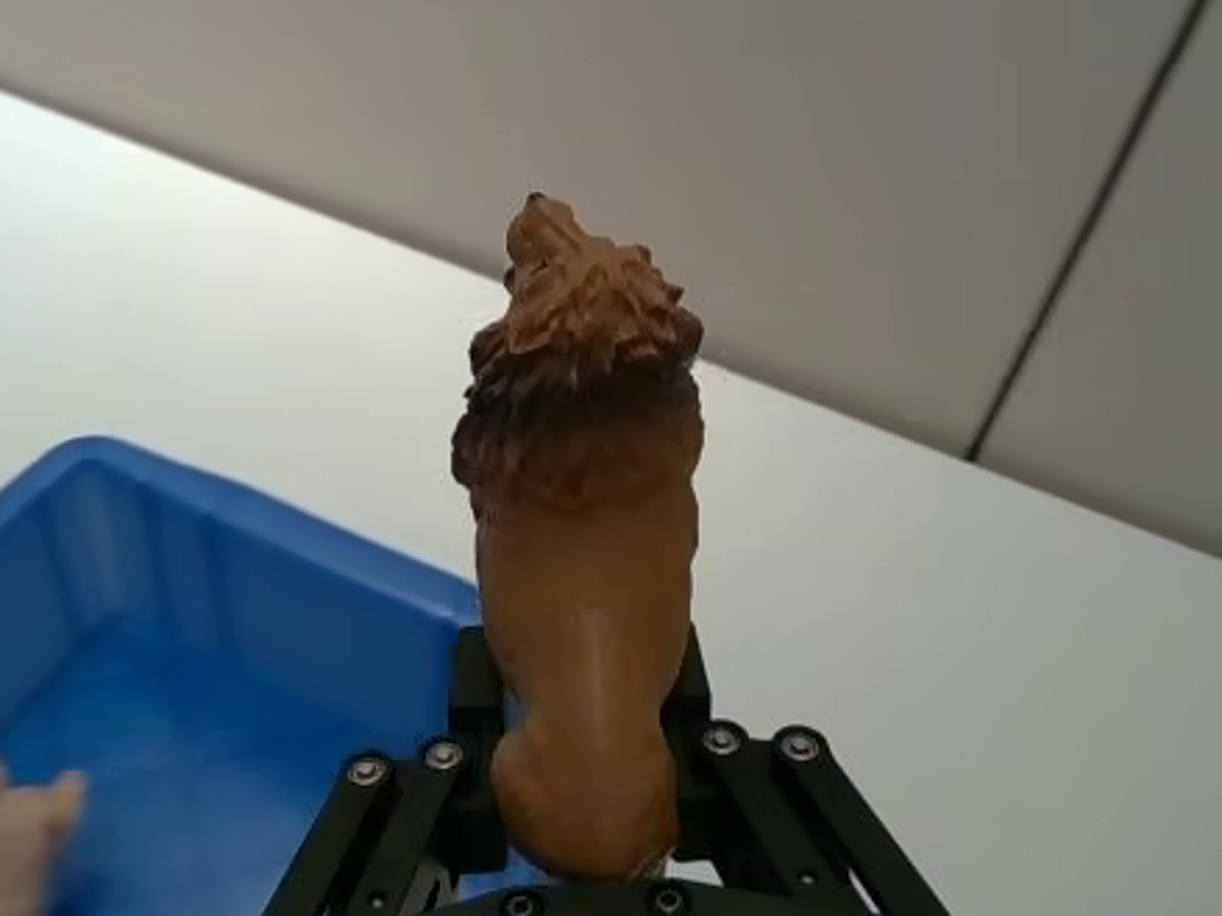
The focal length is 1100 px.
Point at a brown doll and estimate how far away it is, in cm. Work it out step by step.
Position in the image: (583, 424)
Opposite edges: (477, 532), (694, 544)
Apparent size = √((694 - 477)² + (544 - 532)²) = 217 px
Real size ≈ 3.0 cm
Distance from the camera = focal length × real size / apparent size = 1100 × 3.0 / 217 = 15.2 cm
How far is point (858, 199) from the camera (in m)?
0.438
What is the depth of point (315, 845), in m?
0.138
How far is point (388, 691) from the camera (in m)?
0.317
